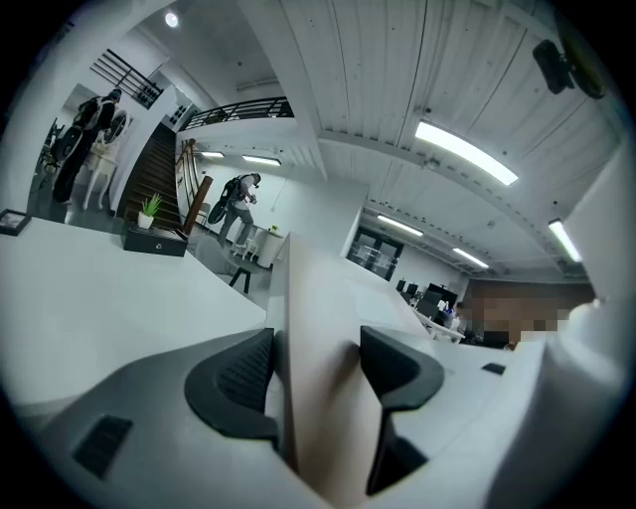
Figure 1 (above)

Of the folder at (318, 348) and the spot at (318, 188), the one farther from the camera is the spot at (318, 188).
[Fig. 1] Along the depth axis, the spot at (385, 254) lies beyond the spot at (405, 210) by 1.37 metres.
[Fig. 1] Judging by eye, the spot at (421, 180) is 2.19 metres from the camera.
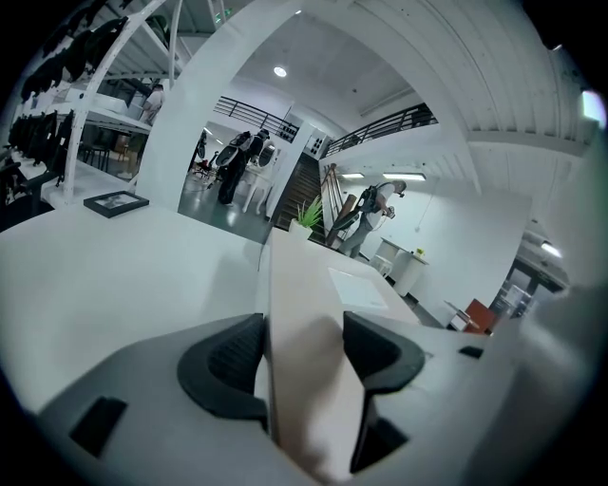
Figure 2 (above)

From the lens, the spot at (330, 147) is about 6.03 metres away.
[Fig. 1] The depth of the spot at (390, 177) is 2.57 metres.
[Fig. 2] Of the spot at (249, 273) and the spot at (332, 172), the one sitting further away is the spot at (332, 172).
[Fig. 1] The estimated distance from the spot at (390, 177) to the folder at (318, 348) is 3.27 metres.
